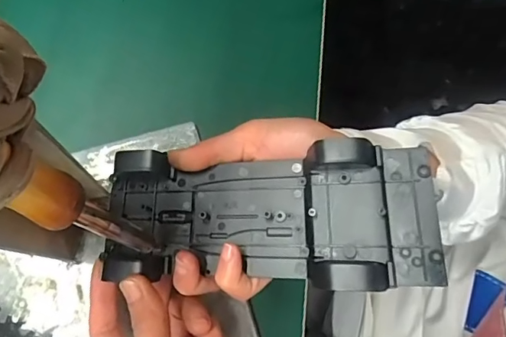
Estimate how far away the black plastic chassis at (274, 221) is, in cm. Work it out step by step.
Edges: (108, 210), (438, 210)
True span ≈ 19.1 cm
Apparent span = 438 - 108 = 330 px
Focal length ≈ 460 px
Distance = focal length * true span / apparent span = 460 * 19.1 / 330 = 26.6 cm
